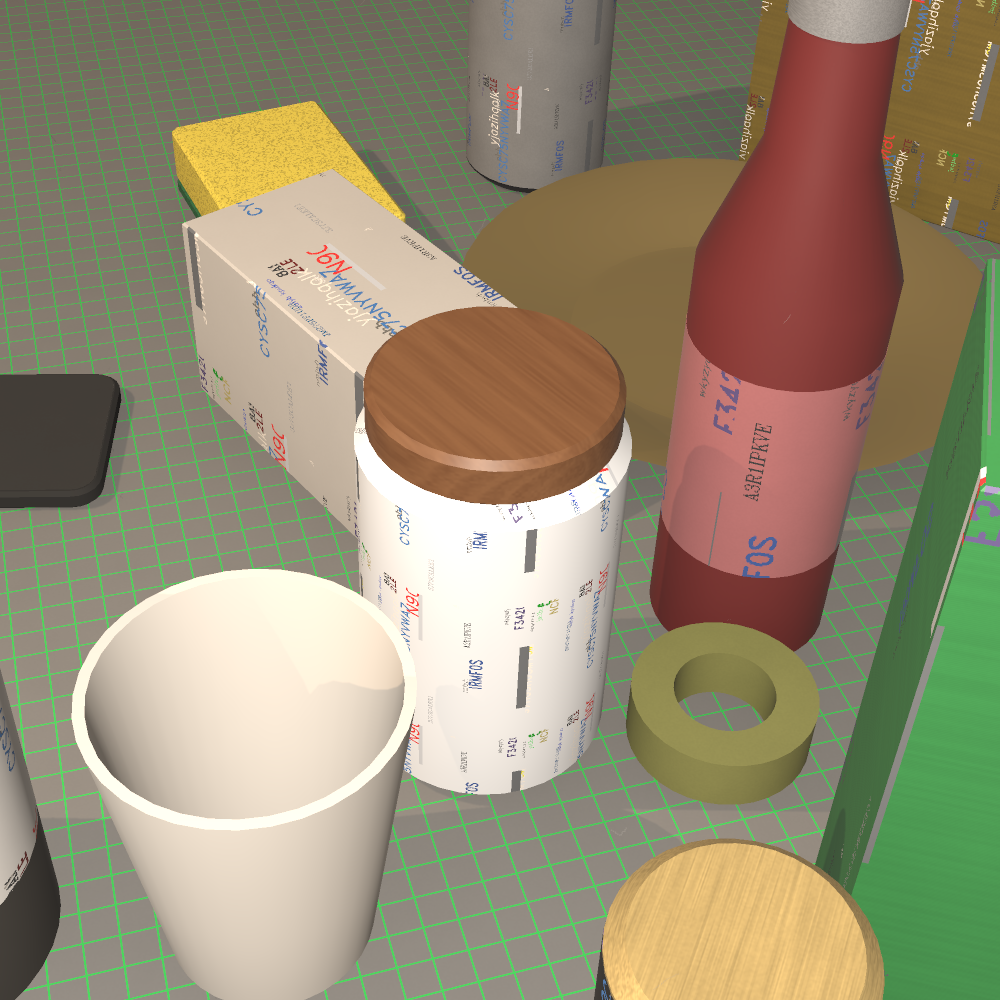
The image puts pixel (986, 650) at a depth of 12 inches.
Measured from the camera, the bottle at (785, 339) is 17 inches away.
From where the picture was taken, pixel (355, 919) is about 16 inches away.
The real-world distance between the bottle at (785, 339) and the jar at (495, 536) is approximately 4 inches.
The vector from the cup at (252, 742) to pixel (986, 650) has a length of 9 inches.
